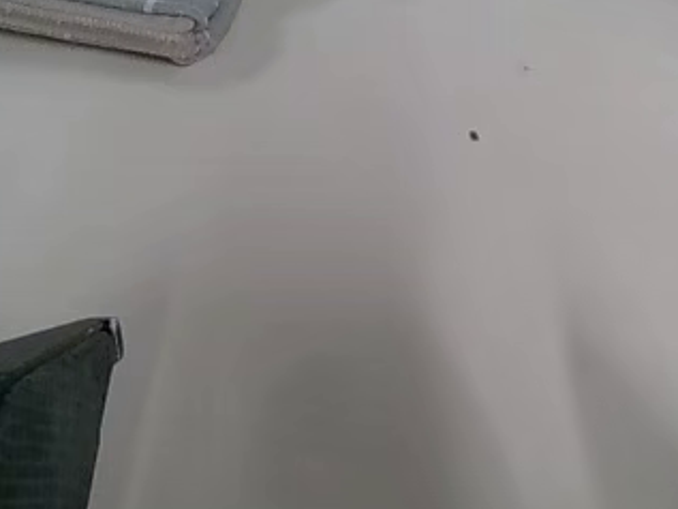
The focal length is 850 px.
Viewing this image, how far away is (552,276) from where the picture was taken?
16.2 centimetres

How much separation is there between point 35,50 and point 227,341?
96 mm

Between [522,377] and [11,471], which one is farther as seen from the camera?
[522,377]

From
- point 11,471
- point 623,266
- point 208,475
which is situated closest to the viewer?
point 11,471

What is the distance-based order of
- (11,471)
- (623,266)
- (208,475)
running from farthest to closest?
(623,266), (208,475), (11,471)

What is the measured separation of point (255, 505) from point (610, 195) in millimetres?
110

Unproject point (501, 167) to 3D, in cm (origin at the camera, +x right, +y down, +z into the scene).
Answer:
(3.6, -1.9, 18.7)

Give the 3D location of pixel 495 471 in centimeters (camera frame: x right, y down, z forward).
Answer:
(2.4, 3.3, 12.5)

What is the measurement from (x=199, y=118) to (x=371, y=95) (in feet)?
0.14

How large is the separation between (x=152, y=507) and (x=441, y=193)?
92 millimetres

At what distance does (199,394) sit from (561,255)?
0.257ft

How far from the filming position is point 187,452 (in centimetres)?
12.1

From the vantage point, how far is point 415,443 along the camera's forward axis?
0.13 metres

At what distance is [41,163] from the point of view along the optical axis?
0.17 m

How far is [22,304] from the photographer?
138 millimetres

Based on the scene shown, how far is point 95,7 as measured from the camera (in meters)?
0.19

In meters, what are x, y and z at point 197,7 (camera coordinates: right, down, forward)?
(-0.032, -0.056, 0.194)

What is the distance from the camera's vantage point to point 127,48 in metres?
0.20

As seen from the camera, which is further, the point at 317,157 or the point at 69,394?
the point at 317,157

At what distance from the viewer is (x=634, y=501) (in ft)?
0.40

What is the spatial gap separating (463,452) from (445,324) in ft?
0.09

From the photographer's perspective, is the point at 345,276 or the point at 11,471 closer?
the point at 11,471

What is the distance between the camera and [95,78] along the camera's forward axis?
19.0 centimetres
